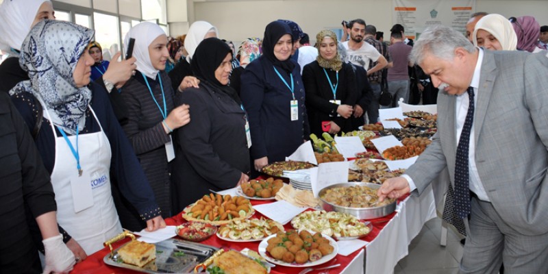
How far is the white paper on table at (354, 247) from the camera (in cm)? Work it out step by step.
Opposite edges: (337, 245), (368, 243)
Actual span ≈ 10.8 cm
Span in the image = √((368 − 337)² + (245 − 243)²) = 31 px
Focal length ≈ 430 px
Depth = focal length × actual span / span in the image = 430 × 10.8 / 31 = 149.8 cm
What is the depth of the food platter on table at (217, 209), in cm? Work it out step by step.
Opposite edges: (186, 207), (253, 213)
Actual span ≈ 27.3 cm
Span in the image = √((253 − 186)² + (213 − 207)²) = 67 px
Depth = focal length × actual span / span in the image = 430 × 27.3 / 67 = 175.2 cm
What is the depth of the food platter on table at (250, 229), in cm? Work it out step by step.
Opposite edges: (216, 233), (283, 227)
Actual span ≈ 24.7 cm
Span in the image = √((283 − 216)² + (233 − 227)²) = 67 px
Depth = focal length × actual span / span in the image = 430 × 24.7 / 67 = 158.5 cm
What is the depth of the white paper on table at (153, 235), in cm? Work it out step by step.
Opposite edges: (136, 238), (176, 232)
Actual span ≈ 14.8 cm
Span in the image = √((176 − 136)² + (238 − 232)²) = 40 px
Depth = focal length × actual span / span in the image = 430 × 14.8 / 40 = 159.1 cm
